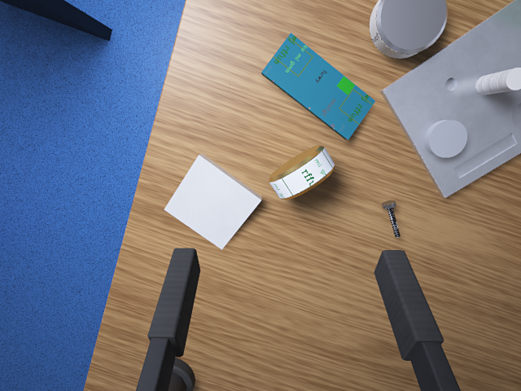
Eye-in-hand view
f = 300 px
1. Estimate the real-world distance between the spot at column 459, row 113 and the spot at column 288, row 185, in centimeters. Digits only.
25.6
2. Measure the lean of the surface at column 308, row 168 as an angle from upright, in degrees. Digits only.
76
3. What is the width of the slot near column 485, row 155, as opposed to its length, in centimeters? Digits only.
1.8
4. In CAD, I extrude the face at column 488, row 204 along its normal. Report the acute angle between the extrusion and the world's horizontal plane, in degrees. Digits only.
90
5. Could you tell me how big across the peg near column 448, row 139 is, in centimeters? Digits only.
4.9
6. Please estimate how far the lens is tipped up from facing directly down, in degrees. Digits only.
13
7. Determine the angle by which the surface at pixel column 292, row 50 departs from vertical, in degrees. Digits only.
75
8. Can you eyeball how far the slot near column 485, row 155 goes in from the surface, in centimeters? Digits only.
0.3
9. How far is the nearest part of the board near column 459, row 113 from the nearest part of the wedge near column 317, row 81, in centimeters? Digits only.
1.1
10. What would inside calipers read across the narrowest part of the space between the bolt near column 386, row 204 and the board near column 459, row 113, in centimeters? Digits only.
6.0
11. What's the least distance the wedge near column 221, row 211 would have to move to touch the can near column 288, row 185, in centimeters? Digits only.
2.9
